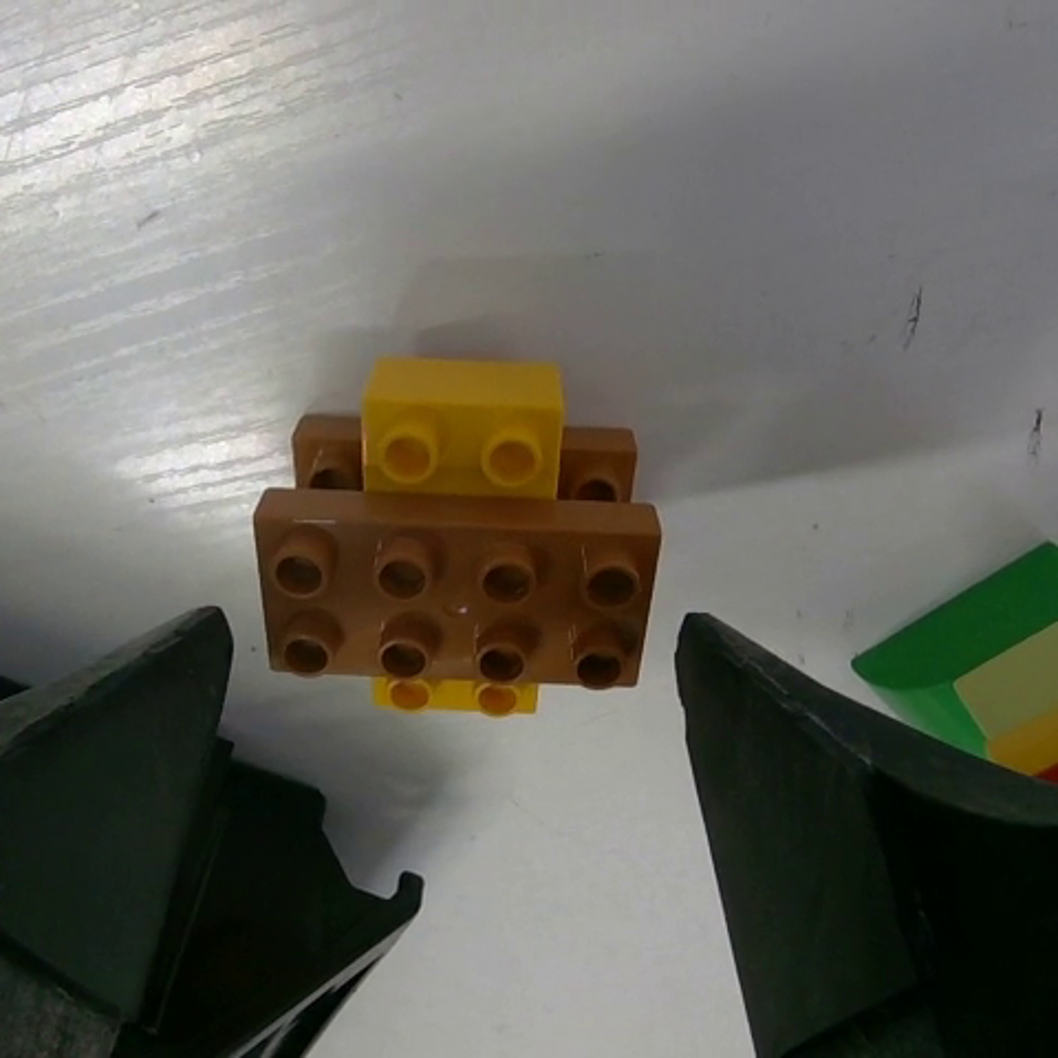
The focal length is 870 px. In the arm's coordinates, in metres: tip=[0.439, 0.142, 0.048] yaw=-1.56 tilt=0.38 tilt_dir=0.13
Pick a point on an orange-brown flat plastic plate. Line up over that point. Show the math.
Orange-brown flat plastic plate: pixel (459, 585)
Spot straight below the gripper: (448, 631)
Gap right in the picture ≈ 0.003 m
Gap up in the picture ≈ 0.013 m
Picture right, in the arm's axes = (cos(yaw), sin(yaw)) = (cos(-1.56), sin(-1.56)) = (0.011, -1.000)
Picture up, in the arm's axes = (-sin(yaw), cos(yaw)) = (1.000, 0.011)
Move = gap right * picture right + gap up * picture up = 0.003 * (0.011, -1.000) + 0.013 * (1.000, 0.011) = (0.013, -0.003) m
Target = tip + move = (0.439, 0.142) + (0.013, -0.003) = (0.452, 0.139) m
Distance to move = sqrt(0.013^2 + (-0.003)^2) = 0.013 m
Lined up already (within 0.02 m)? 0.013 < 0.02, so yes
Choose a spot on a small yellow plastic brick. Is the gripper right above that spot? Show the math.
Small yellow plastic brick: pixel (463, 424)
Spot straight below the gripper: (448, 631)
Gap right in the picture ≈ 0.003 m
Gap up in the picture ≈ 0.037 m
Picture right, in the arm's axes = (cos(yaw), sin(yaw)) = (cos(-1.56), sin(-1.56)) = (0.011, -1.000)
Picture up, in the arm's axes = (-sin(yaw), cos(yaw)) = (1.000, 0.011)
Move = gap right * picture right + gap up * picture up = 0.003 * (0.011, -1.000) + 0.037 * (1.000, 0.011) = (0.037, -0.003) m
Target = tip + move = (0.439, 0.142) + (0.037, -0.003) = (0.476, 0.139) m
Distance to move = sqrt(0.037^2 + (-0.003)^2) = 0.037 m
Lined up (within 0.02 m)? 0.037 >= 0.02, so no
